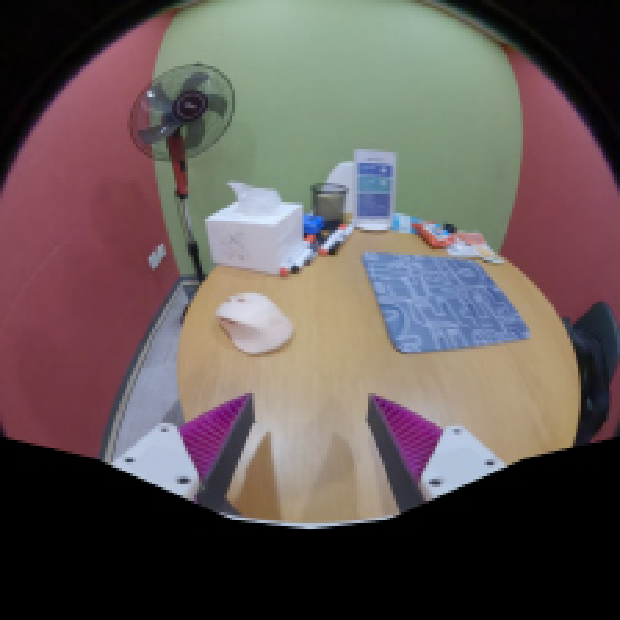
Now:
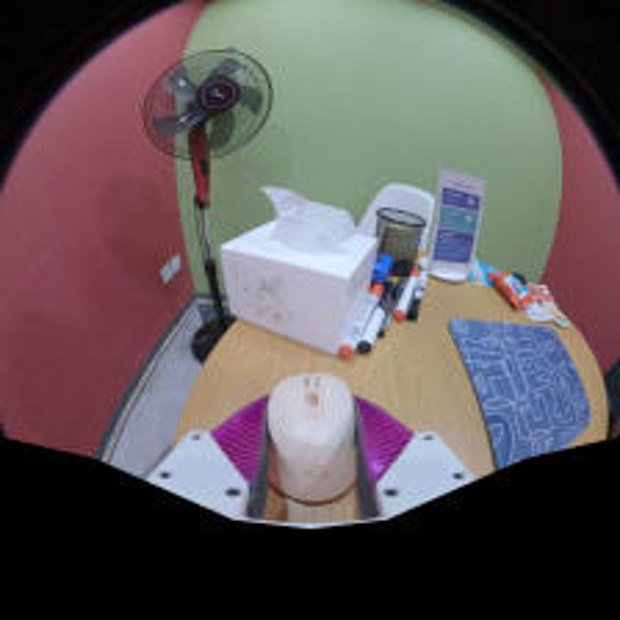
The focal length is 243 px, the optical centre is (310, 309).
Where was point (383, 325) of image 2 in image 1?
[309, 257]
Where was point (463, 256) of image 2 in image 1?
[383, 211]
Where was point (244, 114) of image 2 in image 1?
[213, 118]
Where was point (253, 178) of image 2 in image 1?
[224, 169]
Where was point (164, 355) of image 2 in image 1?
[158, 334]
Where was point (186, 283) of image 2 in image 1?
[172, 268]
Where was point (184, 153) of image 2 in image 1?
[164, 155]
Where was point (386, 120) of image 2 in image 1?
[337, 107]
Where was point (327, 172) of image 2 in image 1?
[288, 157]
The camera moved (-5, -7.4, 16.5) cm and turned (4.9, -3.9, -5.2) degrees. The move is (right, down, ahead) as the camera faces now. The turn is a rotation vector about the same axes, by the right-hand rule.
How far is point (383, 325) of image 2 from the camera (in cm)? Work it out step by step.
Match in image 1: (309, 257)
Lens distortion: small
Without the rotation = (309, 257) rotated by (-4.9, 3.9, 5.2) degrees = (329, 279)
Shift in x = 329 - 383 = -54 px
Pixels from centre = 329 - 310 = 19 px
Depth = (focal length × move right - pixels from centre × move ahead) / shift = (243 × (-5) - 19 × 16.5) / (-54) = (-1215 - 313.5) / (-54) = -1528.5 / (-54) = 28.3 cm
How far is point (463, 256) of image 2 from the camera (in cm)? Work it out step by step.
Match in image 1: (383, 211)
Lens distortion: too large to triangulate
Estimated depth ≈ 37.6 cm
